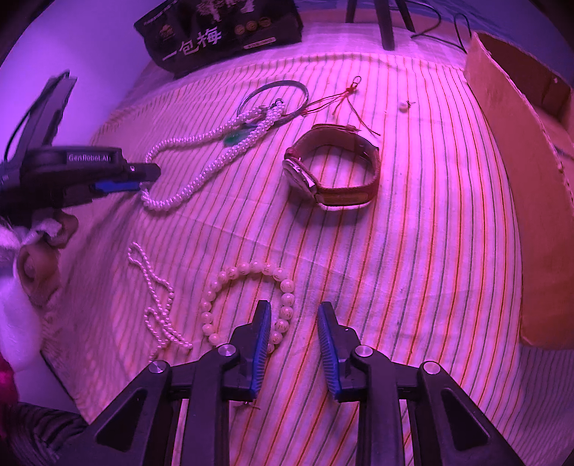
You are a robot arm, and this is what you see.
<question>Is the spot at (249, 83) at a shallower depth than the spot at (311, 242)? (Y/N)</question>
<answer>N</answer>
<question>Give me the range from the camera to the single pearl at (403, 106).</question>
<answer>The image puts the single pearl at (403, 106) at a depth of 6.0 inches.</answer>
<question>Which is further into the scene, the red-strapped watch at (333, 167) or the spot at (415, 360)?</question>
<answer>Of the two, the red-strapped watch at (333, 167) and the spot at (415, 360), the farther is the red-strapped watch at (333, 167).</answer>
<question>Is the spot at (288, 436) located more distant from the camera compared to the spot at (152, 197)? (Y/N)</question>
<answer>N</answer>
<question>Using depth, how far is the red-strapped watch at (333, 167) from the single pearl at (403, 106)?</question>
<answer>A straight line from the red-strapped watch at (333, 167) to the single pearl at (403, 106) would be 3.5 inches long.</answer>
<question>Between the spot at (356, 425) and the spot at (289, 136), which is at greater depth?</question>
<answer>When the spot at (356, 425) and the spot at (289, 136) are compared by camera distance, the farther is the spot at (289, 136).</answer>
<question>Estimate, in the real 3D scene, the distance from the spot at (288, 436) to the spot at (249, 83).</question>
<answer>As the crow flies, the spot at (288, 436) to the spot at (249, 83) is 12.3 inches.</answer>
